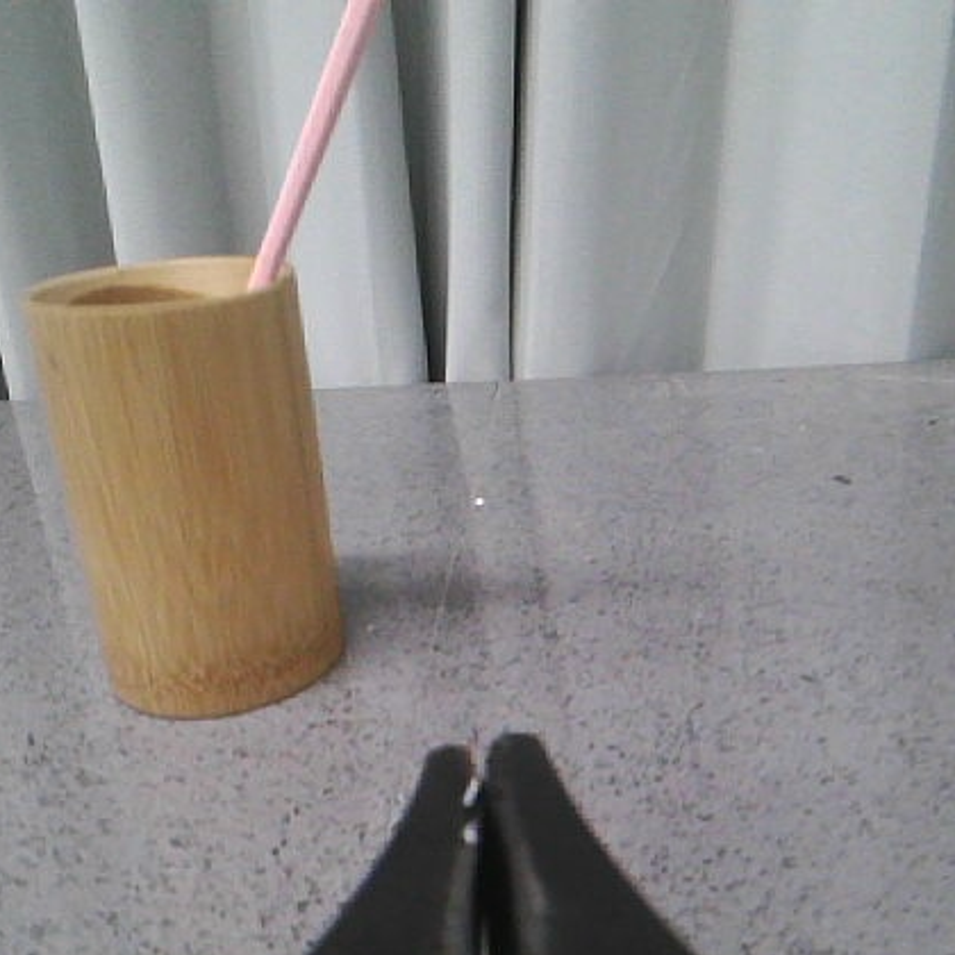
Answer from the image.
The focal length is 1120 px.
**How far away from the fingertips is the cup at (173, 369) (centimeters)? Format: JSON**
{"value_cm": 21.9}

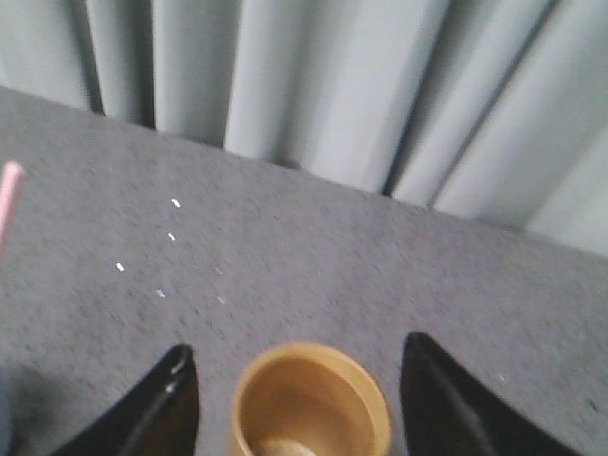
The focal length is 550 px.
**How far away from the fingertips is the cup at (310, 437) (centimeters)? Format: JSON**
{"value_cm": 27.3}

